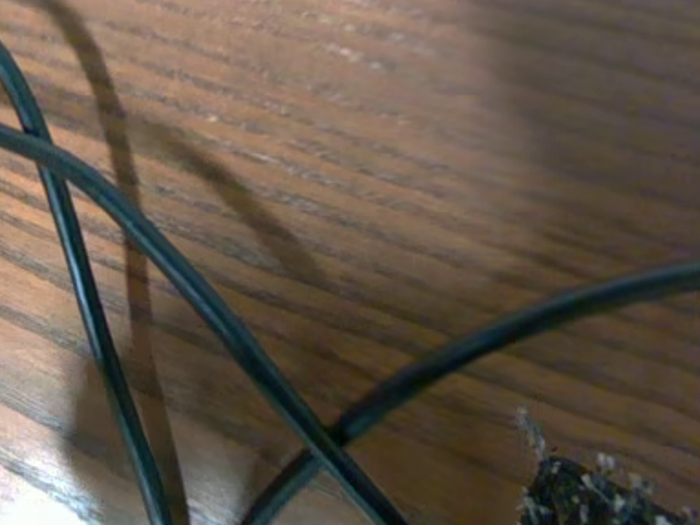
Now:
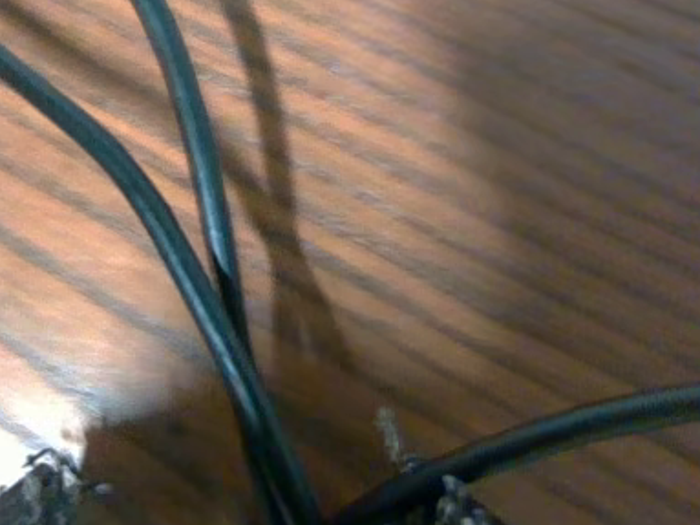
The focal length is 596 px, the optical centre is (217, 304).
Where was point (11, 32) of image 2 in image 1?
out of view
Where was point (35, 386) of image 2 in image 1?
out of view
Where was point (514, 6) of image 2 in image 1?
[266, 21]
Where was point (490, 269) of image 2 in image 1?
[265, 233]
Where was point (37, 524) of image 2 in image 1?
on the gripper
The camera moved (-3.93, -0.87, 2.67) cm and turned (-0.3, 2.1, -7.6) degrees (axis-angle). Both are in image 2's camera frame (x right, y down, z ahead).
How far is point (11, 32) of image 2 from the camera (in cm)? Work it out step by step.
In image 1: out of view, so can't triangulate
Depth by eye ≈ 11.5 cm
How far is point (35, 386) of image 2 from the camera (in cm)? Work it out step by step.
In image 1: out of view, so can't triangulate
Depth by eye ≈ 10.7 cm
